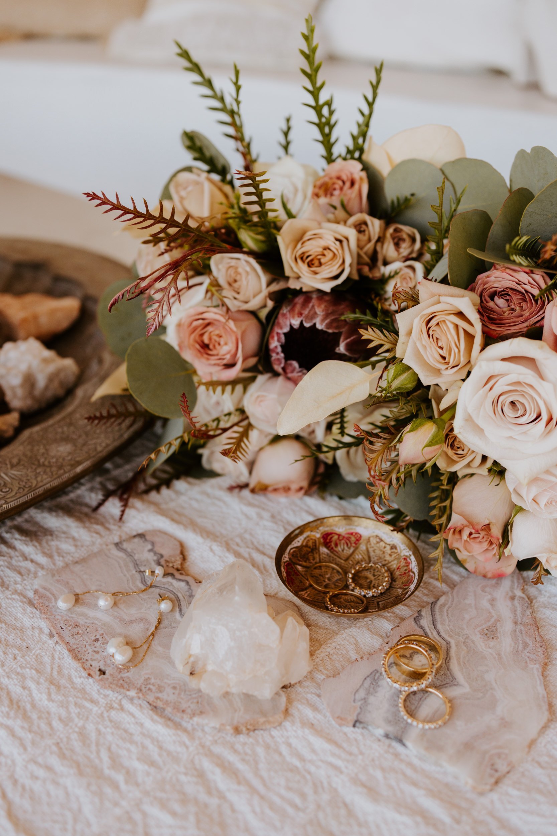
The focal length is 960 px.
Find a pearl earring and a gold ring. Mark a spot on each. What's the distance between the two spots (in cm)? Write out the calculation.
Pearl earring: at (109, 596), depth ≈ 43.6 cm
Gold ring: at (408, 685), depth ≈ 39.3 cm
Offset across the image ≈ 13.4 cm
Depth offset = 43.6 − 39.3 = 4.3 cm
Distance = √(offset across the image² + depth offset²) = √(13.4² + 4.3²) = 14.1 cm
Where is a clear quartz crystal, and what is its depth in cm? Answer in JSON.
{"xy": [239, 637], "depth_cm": 38.8}
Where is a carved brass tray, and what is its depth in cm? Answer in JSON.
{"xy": [341, 555], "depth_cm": 46.1}
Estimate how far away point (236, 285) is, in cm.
46.6
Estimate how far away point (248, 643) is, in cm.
38.8
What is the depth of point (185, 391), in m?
0.48
